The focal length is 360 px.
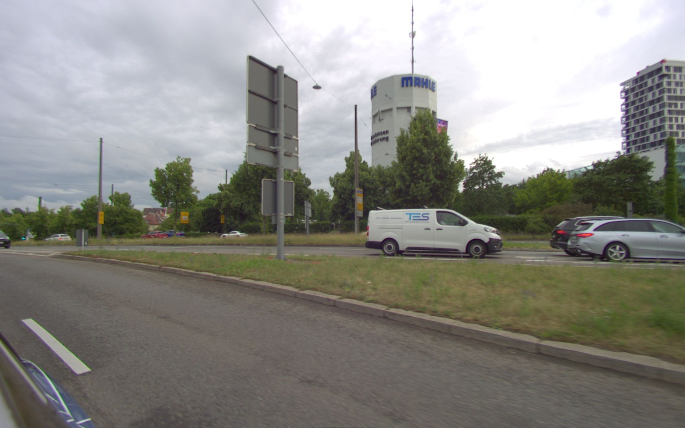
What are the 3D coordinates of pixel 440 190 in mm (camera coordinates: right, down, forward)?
(7685, -1571, 26411)

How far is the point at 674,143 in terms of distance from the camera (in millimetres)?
41448

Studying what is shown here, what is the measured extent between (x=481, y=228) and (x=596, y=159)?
59513 millimetres

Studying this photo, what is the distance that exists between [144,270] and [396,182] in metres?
19.0

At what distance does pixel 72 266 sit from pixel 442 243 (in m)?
13.2

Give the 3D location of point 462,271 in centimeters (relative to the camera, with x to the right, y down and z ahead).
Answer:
(257, 118, 733)

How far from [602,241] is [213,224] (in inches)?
2241

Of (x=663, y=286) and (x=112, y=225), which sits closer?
(x=663, y=286)

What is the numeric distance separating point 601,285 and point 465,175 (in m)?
22.6

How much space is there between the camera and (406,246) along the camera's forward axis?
1395cm

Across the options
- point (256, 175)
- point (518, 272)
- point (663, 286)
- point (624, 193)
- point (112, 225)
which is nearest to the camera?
point (663, 286)

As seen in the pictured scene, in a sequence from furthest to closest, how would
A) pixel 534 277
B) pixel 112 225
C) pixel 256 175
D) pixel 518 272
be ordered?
pixel 112 225, pixel 256 175, pixel 518 272, pixel 534 277

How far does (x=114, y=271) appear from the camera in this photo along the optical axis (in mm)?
10656

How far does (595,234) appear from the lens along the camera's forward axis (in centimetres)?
1185

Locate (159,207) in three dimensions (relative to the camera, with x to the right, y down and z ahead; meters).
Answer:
(-17.81, -0.57, 35.73)

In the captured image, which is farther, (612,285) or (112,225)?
(112,225)

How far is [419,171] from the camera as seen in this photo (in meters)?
26.3

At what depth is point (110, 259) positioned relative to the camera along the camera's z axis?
515 inches

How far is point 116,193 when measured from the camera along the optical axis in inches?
2788

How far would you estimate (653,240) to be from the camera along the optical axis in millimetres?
11252

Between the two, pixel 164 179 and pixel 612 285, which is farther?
pixel 164 179

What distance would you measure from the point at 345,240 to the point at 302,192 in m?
29.3

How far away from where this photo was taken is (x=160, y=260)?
11697 mm
